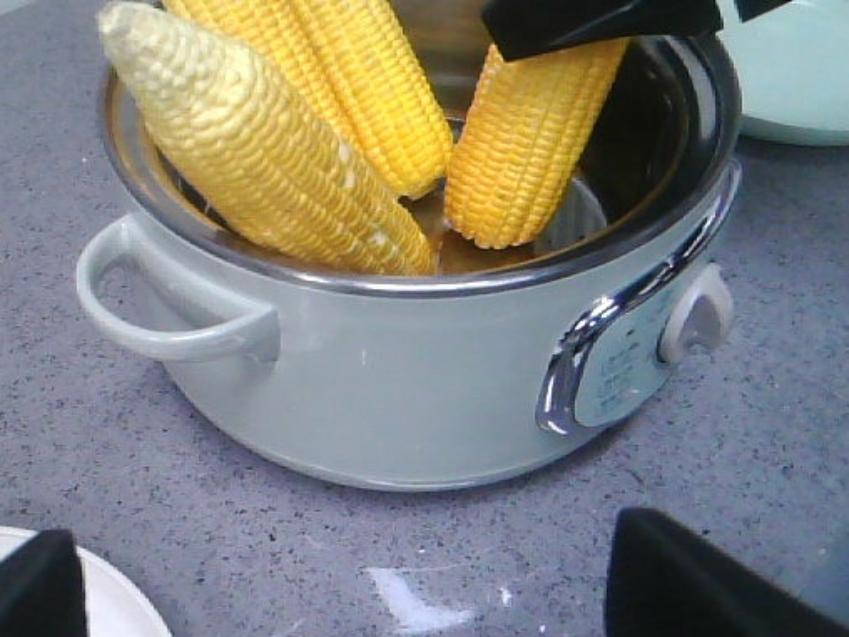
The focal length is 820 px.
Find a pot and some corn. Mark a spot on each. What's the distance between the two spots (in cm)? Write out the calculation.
Pot: at (460, 377), depth ≈ 27.1 cm
Corn: at (532, 117), depth ≈ 33.1 cm
Offset in the image plane ≈ 10.9 cm
Depth offset = 33.1 − 27.1 = 6.0 cm
Distance = √(offset in the image plane² + depth offset²) = √(10.9² + 6.0²) = 12.4 cm
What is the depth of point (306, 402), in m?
0.291
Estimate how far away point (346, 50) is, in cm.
34.8
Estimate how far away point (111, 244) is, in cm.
28.4
